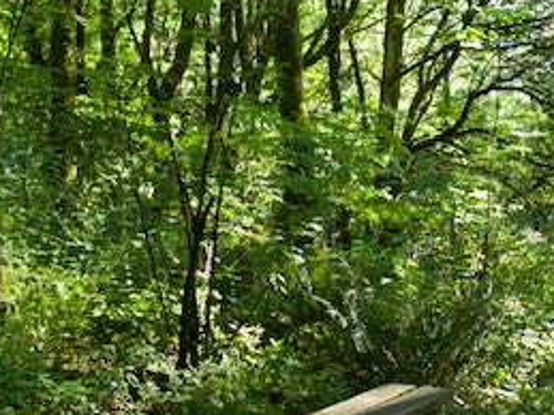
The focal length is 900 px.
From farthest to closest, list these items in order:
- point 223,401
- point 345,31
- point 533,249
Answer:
point 345,31
point 533,249
point 223,401

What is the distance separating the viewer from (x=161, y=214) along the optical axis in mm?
6700

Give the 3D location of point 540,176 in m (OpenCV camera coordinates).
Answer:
(4.40, -0.51, 14.79)

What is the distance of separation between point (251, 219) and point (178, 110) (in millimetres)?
1263

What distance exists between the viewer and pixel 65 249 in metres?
7.32

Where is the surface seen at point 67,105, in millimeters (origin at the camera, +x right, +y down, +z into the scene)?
(-1597, -775, 6976)

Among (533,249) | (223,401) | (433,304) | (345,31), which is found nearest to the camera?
(223,401)

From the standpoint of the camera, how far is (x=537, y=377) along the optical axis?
6999 mm

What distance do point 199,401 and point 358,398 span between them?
978 millimetres

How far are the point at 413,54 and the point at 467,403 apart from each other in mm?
12045

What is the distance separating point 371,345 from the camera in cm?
629

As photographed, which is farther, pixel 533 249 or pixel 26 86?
pixel 533 249

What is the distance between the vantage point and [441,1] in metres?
15.1

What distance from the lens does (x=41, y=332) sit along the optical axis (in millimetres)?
5824

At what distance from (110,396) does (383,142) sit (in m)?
5.02

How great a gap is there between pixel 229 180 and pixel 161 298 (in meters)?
0.93

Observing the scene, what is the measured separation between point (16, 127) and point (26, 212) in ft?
2.54

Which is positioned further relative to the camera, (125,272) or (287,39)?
(287,39)

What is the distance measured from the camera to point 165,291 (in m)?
6.46

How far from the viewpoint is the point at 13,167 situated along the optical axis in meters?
7.81

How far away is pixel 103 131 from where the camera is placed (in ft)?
21.1

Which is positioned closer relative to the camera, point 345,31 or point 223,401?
point 223,401

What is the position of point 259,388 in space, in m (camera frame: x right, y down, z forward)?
(-0.11, 1.18, 5.85)
